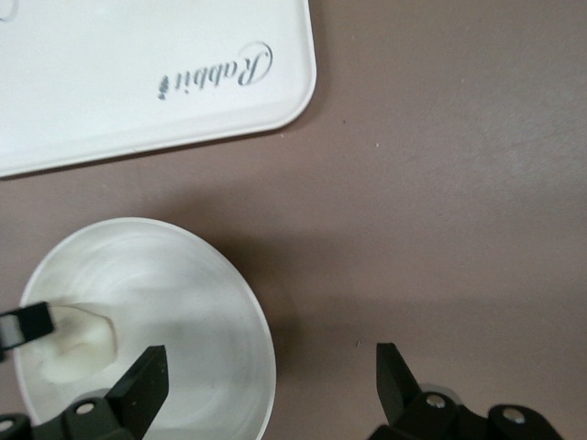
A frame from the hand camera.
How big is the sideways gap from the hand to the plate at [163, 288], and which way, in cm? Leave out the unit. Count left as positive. 8.6
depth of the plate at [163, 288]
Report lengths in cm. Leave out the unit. 26.1
